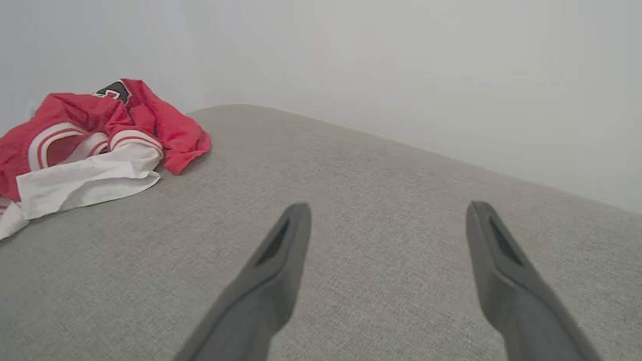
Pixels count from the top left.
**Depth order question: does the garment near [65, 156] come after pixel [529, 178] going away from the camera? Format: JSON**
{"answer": false}

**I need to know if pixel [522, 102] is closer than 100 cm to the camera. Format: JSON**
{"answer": true}

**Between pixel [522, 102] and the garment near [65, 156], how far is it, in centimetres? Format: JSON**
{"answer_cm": 56.1}

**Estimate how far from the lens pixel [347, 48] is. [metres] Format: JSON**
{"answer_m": 0.651}

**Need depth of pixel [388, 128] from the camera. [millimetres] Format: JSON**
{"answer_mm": 671}

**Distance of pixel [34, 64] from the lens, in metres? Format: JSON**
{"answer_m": 0.853}

